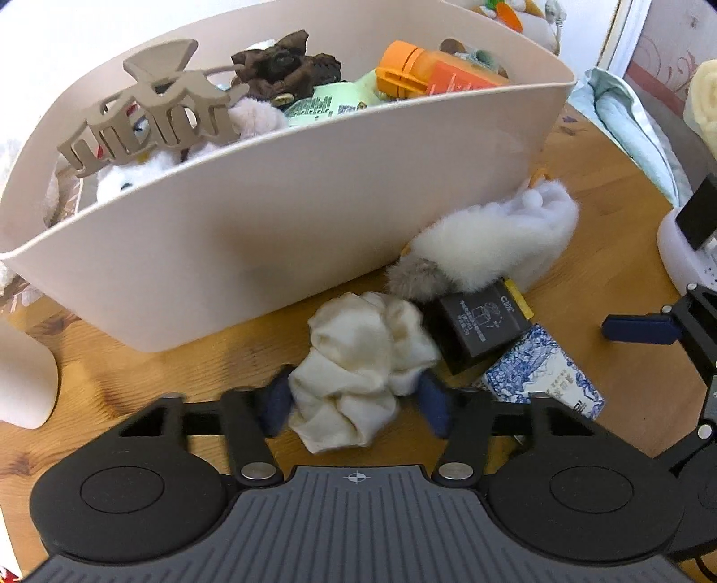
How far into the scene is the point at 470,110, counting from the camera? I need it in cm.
Estimated at 10.5 centimetres.
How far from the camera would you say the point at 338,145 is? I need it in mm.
Roughly 94 millimetres.
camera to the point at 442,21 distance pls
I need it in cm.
Roughly 20.0 centimetres from the viewpoint.
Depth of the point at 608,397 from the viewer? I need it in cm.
That's 17.1 centimetres.
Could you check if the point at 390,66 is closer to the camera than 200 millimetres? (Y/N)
Y
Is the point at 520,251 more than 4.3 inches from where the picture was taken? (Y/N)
Y
